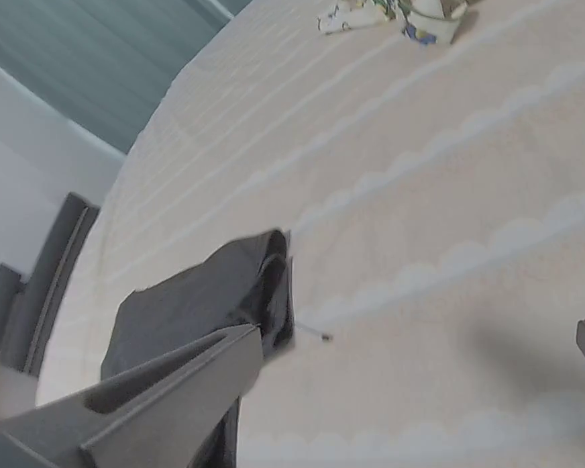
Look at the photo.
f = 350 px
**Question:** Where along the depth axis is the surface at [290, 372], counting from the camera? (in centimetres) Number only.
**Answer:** 22.0

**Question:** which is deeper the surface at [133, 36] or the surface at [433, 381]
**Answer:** surface at [133, 36]

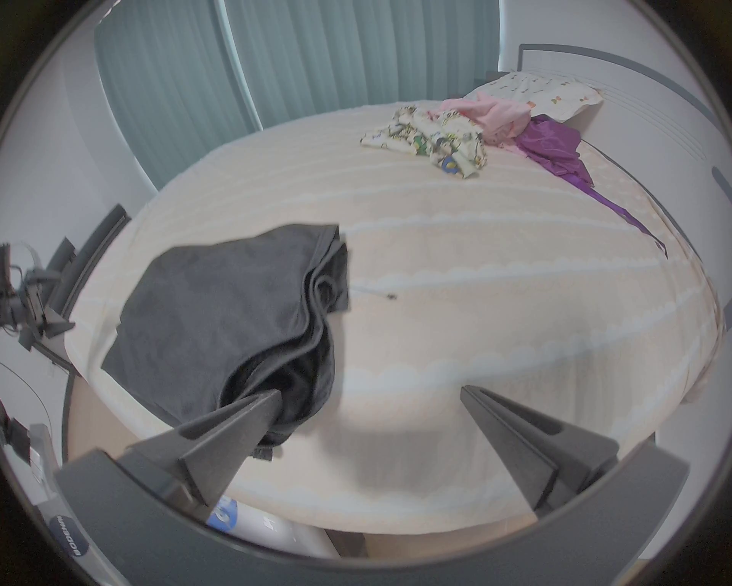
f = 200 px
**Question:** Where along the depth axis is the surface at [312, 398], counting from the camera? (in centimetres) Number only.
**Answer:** 11.1

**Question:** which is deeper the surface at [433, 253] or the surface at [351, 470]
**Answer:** surface at [433, 253]

